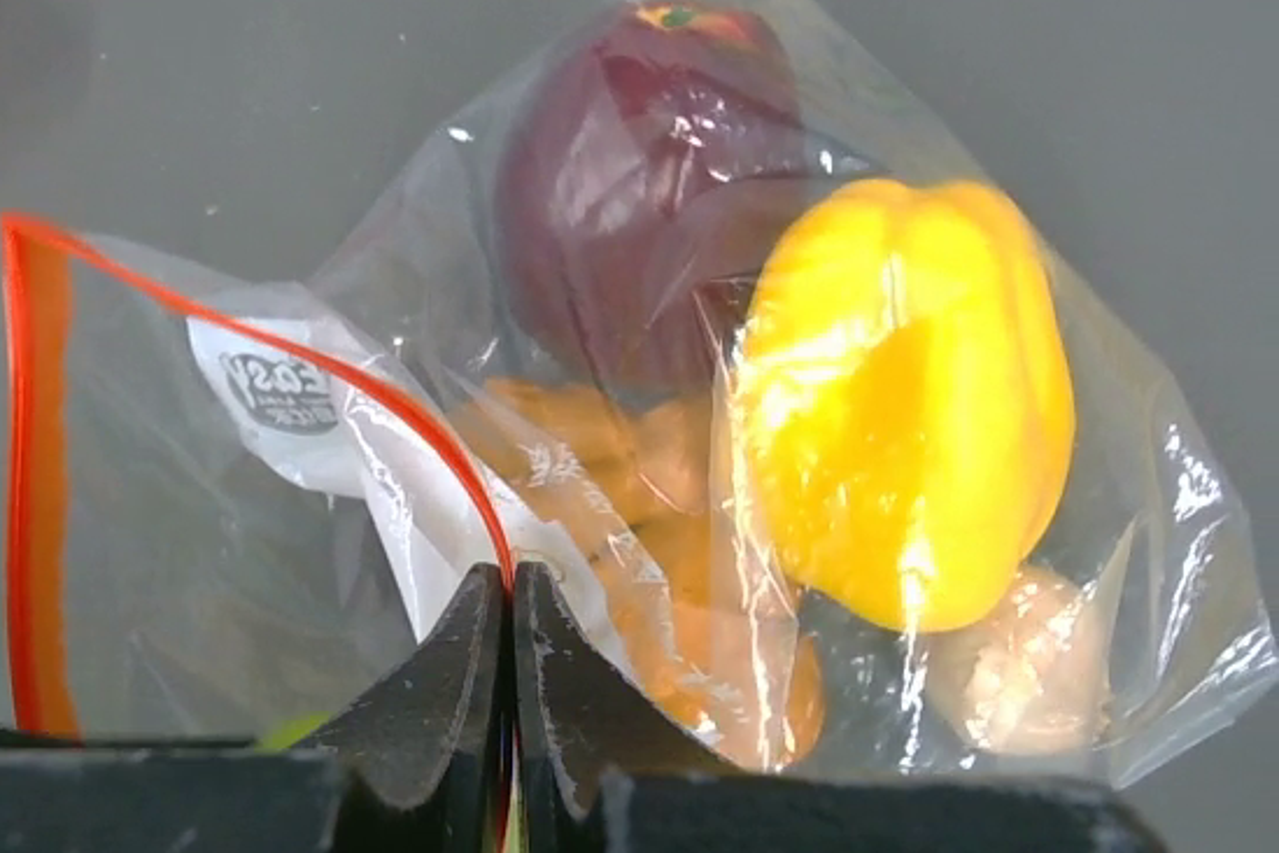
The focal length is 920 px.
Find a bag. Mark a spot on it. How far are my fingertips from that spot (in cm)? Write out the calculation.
Where the fingertips would meet: at (510, 582), depth ≈ 14.9 cm
Bag: at (956, 485), depth ≈ 18.8 cm
Ahead = object depth - fingertip depth = 18.8 - 14.9 = 3.9 cm
Right of the fingertips ≈ 9.1 cm
Down from the fingertips ≈ -1.4 cm
Distance = sqrt(ahead^2 + right^2 + down^2) = sqrt(3.9^2 + 9.1^2 + (-1.4)^2) = 10.0 cm
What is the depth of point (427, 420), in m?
0.16
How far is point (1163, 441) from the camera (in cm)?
24.2
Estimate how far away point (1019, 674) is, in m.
0.23
